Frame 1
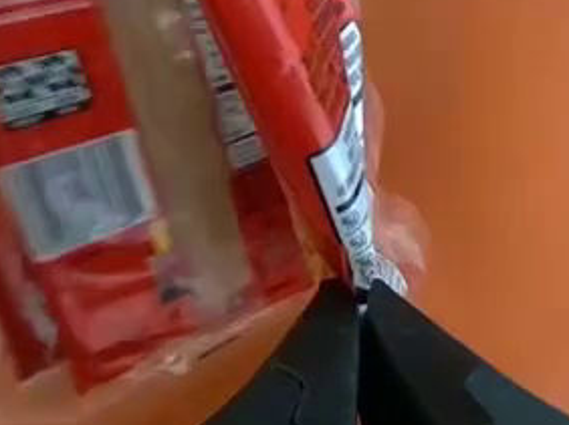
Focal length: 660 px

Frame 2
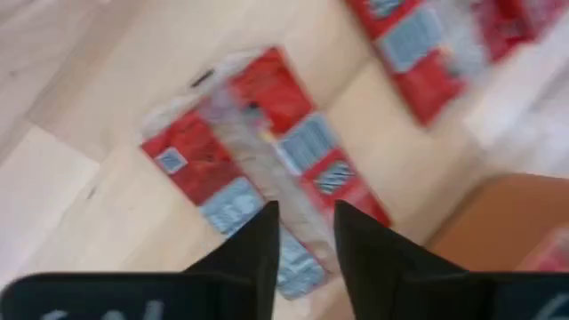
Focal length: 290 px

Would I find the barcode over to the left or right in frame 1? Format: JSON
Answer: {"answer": "left"}
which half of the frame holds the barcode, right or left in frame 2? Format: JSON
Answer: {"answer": "right"}
